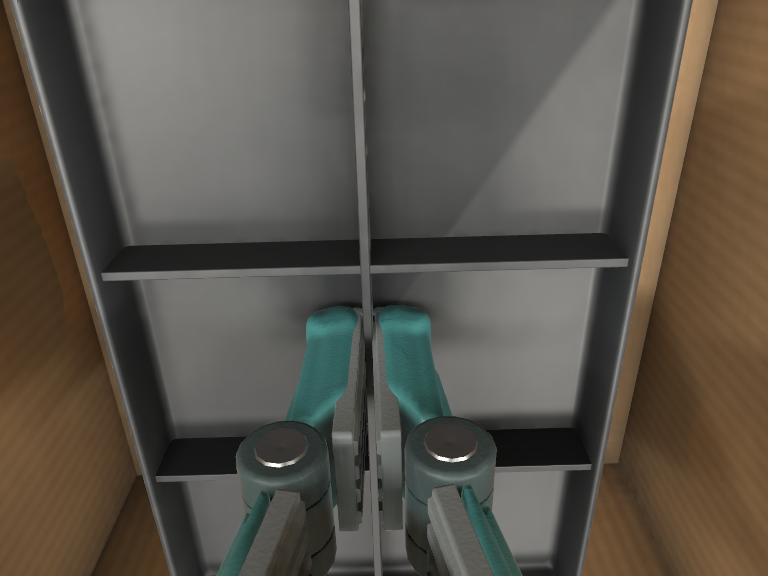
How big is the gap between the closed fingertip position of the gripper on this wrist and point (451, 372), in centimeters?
2.8

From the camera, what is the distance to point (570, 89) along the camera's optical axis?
0.12m

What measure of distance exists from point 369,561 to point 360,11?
15.5 cm

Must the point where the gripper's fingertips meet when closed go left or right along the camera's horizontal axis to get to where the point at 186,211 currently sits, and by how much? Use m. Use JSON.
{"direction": "left", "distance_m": 0.040}

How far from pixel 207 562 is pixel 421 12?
0.16 meters

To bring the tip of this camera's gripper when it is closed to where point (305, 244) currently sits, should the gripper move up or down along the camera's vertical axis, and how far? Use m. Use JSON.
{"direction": "up", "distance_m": 0.031}

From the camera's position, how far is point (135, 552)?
33.1 centimetres

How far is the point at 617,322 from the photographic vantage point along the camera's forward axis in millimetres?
132

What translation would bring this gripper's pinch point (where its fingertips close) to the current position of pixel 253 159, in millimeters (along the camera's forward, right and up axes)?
(-7, -24, 48)

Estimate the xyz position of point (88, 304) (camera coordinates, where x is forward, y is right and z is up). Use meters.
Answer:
(0.324, -0.157, -0.009)

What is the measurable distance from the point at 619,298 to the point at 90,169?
4.41 inches

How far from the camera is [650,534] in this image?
33.6 cm

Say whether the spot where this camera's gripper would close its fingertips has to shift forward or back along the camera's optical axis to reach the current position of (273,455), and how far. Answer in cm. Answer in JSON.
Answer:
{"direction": "back", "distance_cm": 3.8}

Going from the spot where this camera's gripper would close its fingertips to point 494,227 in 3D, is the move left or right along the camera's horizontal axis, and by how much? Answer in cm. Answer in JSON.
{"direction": "right", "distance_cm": 2.8}

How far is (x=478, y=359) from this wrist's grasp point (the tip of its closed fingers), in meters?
0.03

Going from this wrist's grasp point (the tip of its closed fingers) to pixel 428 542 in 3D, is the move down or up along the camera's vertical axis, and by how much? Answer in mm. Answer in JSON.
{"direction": "down", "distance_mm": 21}

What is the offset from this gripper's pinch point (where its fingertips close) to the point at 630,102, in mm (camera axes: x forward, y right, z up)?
(-13, 52, 58)

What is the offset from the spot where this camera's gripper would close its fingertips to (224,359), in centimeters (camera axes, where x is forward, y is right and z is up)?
(1.6, -3.6, 0.4)

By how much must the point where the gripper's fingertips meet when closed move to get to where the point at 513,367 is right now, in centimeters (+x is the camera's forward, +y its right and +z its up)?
(1.9, 3.6, 0.1)

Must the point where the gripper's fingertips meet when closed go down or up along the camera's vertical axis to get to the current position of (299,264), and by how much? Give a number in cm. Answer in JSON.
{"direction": "up", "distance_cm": 2.6}
